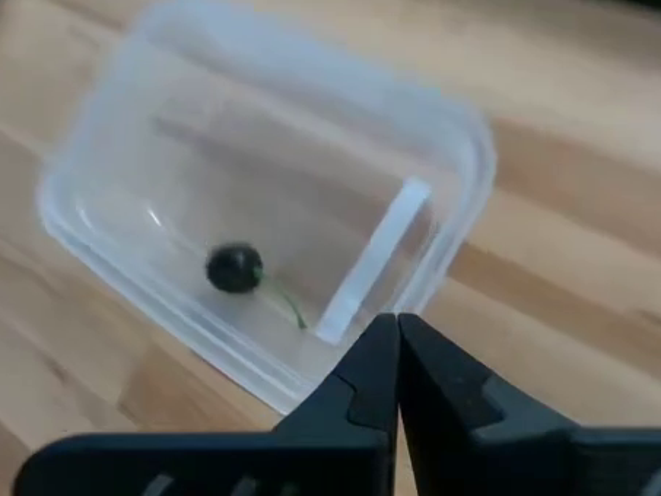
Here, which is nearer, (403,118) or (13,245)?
(403,118)

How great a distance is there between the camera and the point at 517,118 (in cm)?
21.1

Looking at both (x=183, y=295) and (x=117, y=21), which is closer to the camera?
(x=183, y=295)

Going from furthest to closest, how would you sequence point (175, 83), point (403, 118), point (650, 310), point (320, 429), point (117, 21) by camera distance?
point (117, 21), point (175, 83), point (403, 118), point (650, 310), point (320, 429)

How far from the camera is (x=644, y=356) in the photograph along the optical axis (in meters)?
0.174

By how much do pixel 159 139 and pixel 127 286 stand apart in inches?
3.38

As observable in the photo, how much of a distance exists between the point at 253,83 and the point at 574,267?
0.188 m

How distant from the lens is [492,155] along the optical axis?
21.1 cm

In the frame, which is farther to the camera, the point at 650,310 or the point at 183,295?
the point at 183,295

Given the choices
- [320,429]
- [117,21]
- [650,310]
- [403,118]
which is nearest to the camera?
[320,429]

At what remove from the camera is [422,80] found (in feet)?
0.755

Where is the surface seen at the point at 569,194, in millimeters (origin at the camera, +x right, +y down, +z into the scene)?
(102, -23, 196)

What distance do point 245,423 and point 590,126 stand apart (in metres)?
0.204

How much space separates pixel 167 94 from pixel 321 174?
0.116m

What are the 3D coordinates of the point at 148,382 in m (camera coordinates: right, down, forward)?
(-0.092, 0.068, 0.243)

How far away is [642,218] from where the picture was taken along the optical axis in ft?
0.607

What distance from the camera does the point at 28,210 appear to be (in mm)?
298

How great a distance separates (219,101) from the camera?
268 millimetres

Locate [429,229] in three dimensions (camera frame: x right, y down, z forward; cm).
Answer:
(4.5, -0.8, 21.2)

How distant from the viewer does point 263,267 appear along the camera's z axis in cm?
23.5

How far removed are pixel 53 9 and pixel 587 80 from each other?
34.6cm

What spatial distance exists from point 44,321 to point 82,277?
3.3 centimetres

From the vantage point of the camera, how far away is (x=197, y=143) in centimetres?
26.7
